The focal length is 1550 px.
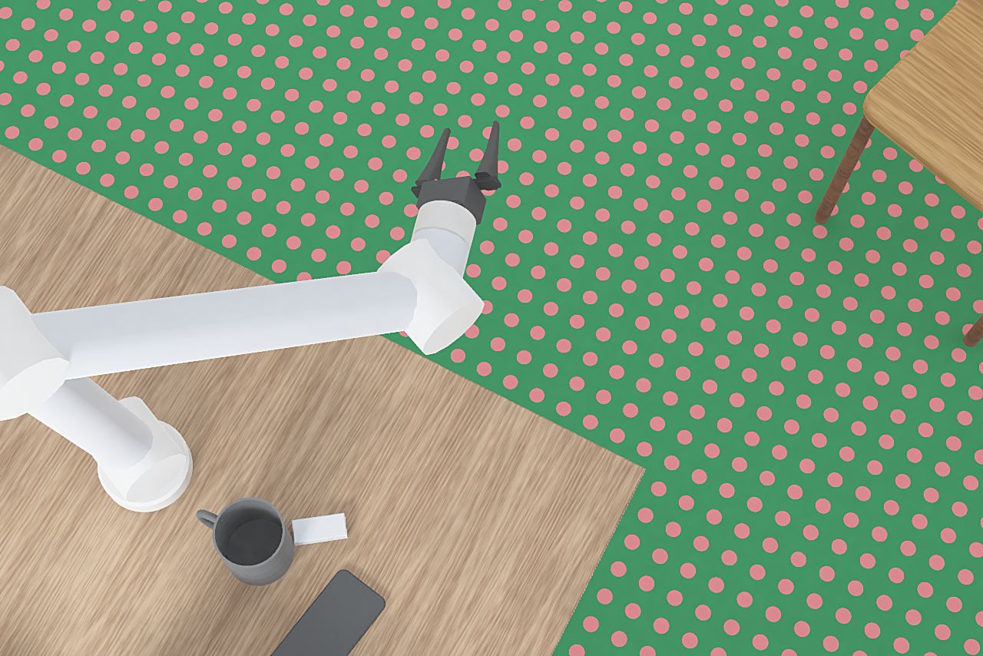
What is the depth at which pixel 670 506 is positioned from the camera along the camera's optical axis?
2.914 meters

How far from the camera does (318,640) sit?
6.333 ft

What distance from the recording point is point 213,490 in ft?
6.580

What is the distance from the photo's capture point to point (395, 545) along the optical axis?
1.983 metres

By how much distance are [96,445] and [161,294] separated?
38.7cm

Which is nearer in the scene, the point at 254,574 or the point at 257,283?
the point at 254,574

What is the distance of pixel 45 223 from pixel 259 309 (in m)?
0.660

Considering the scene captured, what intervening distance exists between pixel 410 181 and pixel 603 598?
0.927 meters

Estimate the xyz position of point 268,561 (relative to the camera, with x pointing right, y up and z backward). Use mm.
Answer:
(-269, -281, -1867)

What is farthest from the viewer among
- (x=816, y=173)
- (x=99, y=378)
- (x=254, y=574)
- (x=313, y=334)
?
(x=816, y=173)

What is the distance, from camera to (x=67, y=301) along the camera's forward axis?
209.7cm

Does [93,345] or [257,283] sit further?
[257,283]

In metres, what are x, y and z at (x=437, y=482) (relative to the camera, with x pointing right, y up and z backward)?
(-0.070, -0.200, -2.014)

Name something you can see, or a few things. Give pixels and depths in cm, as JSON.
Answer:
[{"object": "block", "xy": [319, 529], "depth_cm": 197.3}]

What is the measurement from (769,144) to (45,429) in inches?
67.64

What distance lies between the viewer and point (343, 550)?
198.0cm

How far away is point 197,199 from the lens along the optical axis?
3.130 meters

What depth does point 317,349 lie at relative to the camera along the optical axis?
2.077m
